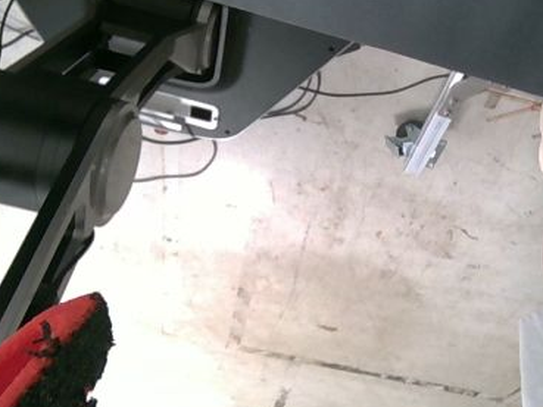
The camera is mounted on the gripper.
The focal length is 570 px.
The depth at the point at [190, 34] is 0.77 m.
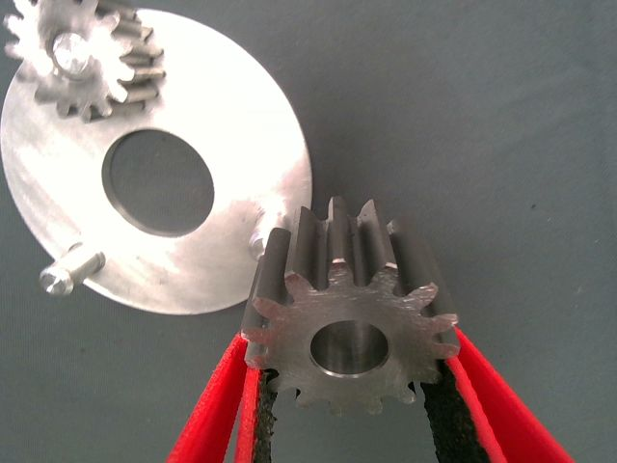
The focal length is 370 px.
The depth at the point at [438, 159] is 0.16 m.
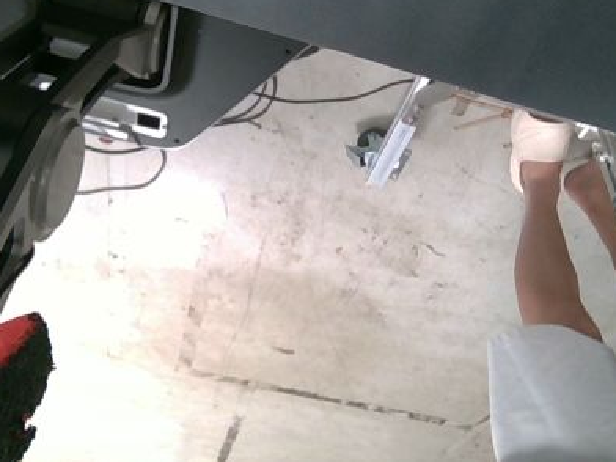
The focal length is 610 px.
The depth at the point at [450, 308] is 1.79 m.
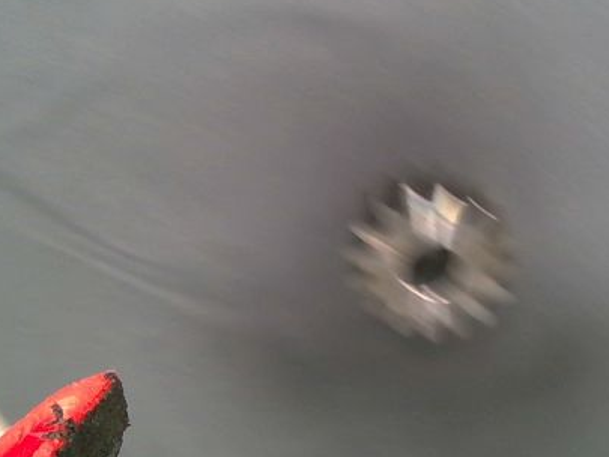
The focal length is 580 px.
The depth at the point at [15, 381] is 0.21 m.
